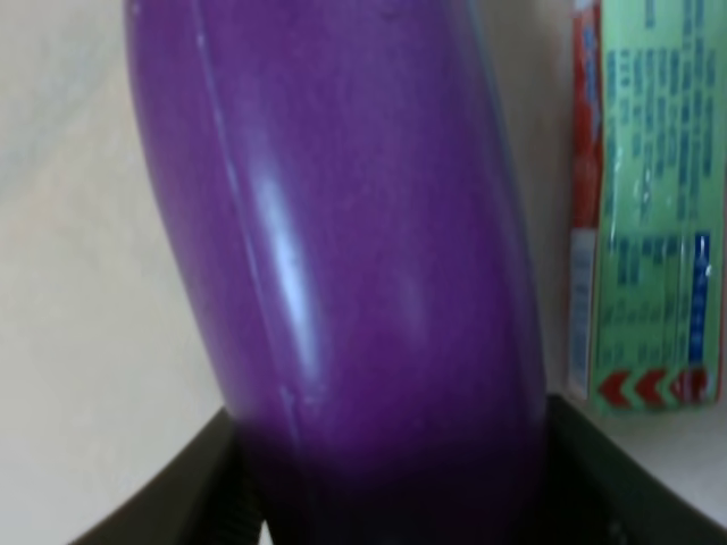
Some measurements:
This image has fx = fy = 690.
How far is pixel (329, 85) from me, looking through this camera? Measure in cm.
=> 7.5
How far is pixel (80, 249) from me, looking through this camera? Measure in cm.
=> 13.1
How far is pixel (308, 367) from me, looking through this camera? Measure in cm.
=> 8.1
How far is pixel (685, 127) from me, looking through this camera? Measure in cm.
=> 12.0
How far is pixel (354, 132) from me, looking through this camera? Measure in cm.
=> 7.6
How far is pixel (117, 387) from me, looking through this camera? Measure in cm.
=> 13.1
